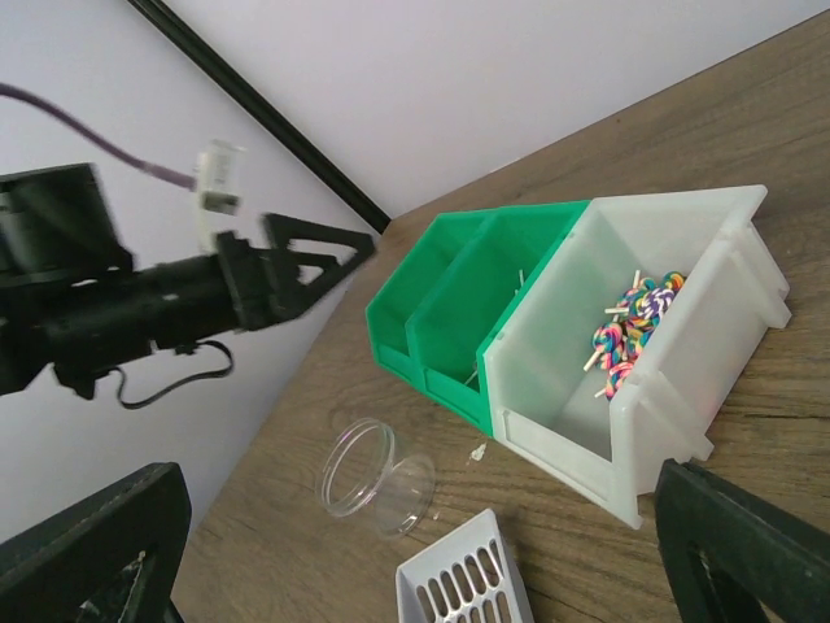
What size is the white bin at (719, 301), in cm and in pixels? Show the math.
Physical size ≈ 18.9 cm
Opposite edges: (552, 473), (736, 186)
Apparent size = √((736 − 552)² + (473 − 186)²) = 341 px
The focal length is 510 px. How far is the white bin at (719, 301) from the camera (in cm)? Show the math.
Distance = focal length × physical size / apparent size = 510 × 18.9 / 341 = 28.3 cm
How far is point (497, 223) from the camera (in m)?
0.464
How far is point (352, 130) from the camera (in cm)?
88.3
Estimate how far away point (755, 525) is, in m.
0.068
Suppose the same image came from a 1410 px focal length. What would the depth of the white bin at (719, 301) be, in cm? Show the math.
Distance = focal length × physical size / apparent size = 1410 × 18.9 / 341 = 78.1 cm
